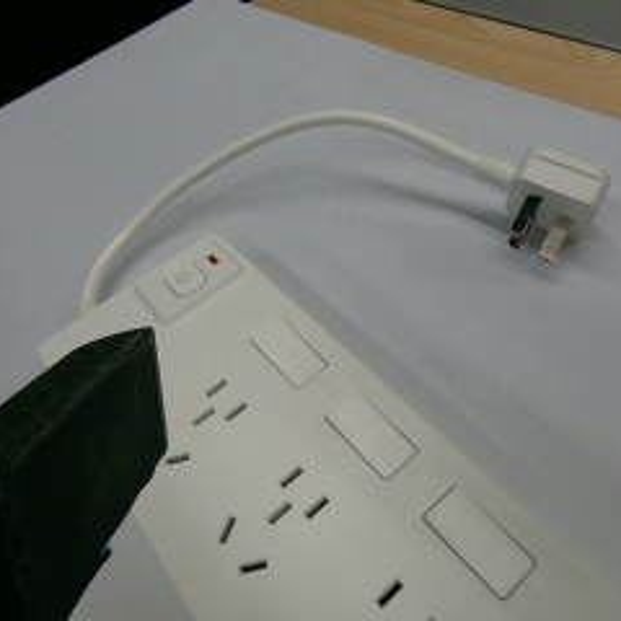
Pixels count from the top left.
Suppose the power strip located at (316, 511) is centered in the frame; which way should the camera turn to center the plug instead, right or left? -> right
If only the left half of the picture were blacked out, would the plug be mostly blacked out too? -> no
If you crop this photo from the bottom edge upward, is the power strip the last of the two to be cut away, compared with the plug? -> no
